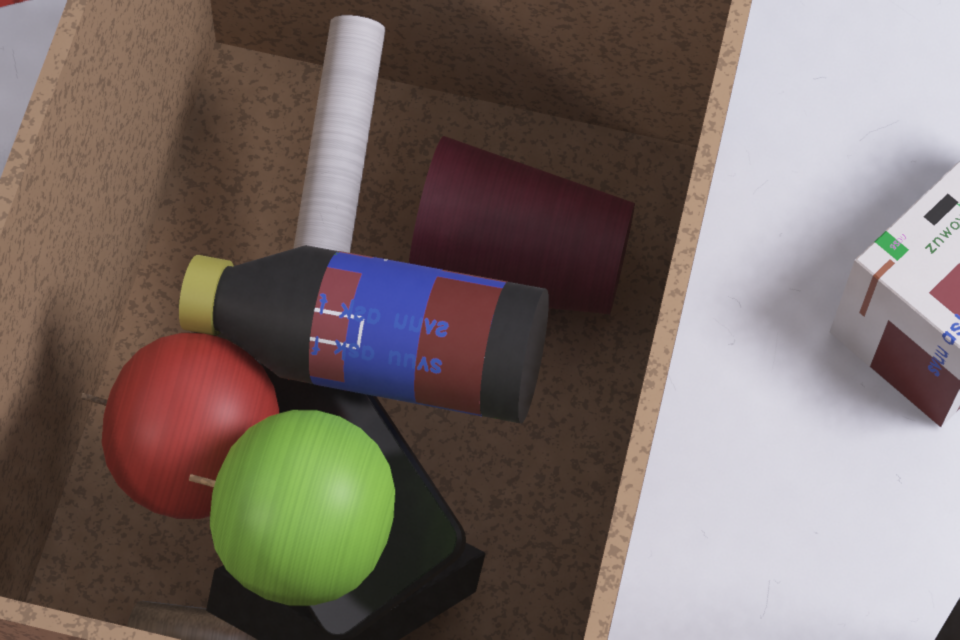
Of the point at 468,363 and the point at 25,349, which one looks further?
the point at 25,349

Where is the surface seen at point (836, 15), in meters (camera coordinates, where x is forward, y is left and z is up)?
(1.222, -0.178, 0.152)

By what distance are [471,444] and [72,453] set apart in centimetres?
18.0

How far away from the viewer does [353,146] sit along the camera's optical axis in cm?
108.1

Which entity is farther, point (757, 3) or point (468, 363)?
point (757, 3)

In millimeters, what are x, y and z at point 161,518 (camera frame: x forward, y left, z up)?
(1093, 142, -89)

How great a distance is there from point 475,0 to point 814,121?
190 mm

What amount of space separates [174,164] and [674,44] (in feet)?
0.81

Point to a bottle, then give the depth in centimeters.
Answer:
[377,327], 92.2 centimeters

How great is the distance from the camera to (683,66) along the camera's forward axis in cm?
112.3

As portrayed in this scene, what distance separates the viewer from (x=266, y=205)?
1.16 m

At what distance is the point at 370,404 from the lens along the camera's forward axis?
0.97m

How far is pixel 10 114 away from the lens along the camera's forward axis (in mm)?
1186

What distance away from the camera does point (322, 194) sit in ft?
3.52

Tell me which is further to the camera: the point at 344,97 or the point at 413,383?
the point at 344,97

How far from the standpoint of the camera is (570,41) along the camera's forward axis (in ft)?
3.70

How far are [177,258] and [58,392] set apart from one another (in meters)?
0.12

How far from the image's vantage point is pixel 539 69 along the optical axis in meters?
1.16
